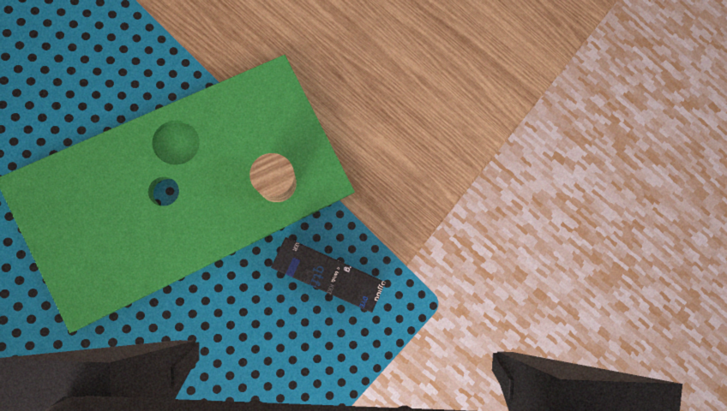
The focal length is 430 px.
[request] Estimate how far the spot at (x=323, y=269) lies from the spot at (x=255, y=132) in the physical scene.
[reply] roughly 10.6 centimetres
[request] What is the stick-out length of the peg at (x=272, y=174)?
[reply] roughly 3.7 centimetres
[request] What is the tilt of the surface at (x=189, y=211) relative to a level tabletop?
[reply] roughly 0°
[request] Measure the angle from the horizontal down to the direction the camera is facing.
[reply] roughly 81°
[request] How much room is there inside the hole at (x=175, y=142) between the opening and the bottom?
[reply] roughly 0.6 centimetres
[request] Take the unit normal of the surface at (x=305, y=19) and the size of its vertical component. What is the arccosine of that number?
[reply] roughly 0°
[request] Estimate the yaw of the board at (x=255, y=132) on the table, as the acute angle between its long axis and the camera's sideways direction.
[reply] roughly 27°
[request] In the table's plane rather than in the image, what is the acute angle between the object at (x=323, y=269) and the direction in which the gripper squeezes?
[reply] roughly 23°
